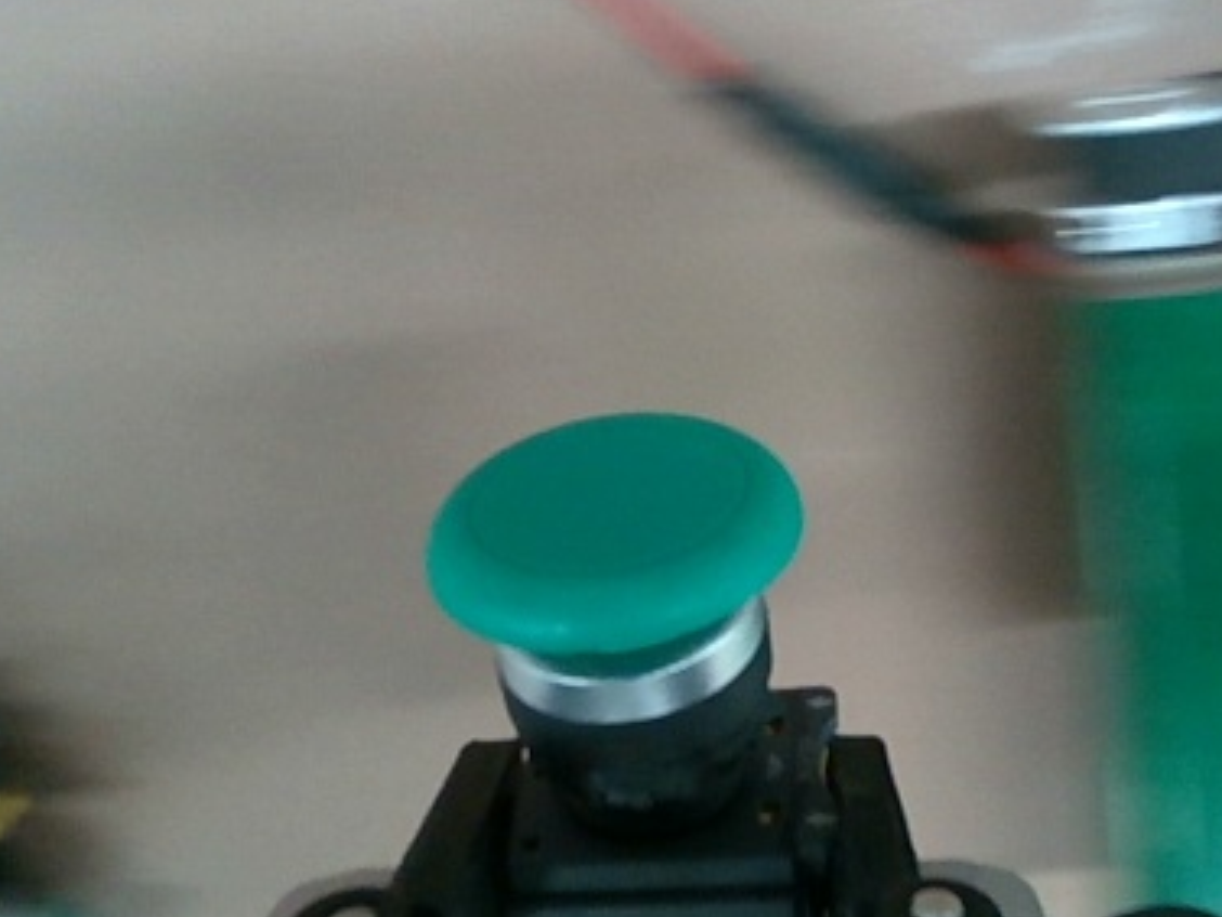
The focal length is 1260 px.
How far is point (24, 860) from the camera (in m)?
0.30
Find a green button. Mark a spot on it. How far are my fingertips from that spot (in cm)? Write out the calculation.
Where the fingertips would meet: pixel (675, 809), depth ≈ 16.4 cm
Green button: pixel (609, 531), depth ≈ 13.1 cm
Ahead = object depth − fingertip depth = 13.1 − 16.4 = -3.3 cm
Right of the fingertips ≈ -0.5 cm
Down from the fingertips ≈ -4.2 cm
Total distance = √(ahead² + right² + down²) = √((-3.3)² + (-0.5)² + (-4.2)²) = 5.4 cm
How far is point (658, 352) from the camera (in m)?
0.26
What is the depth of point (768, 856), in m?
0.13
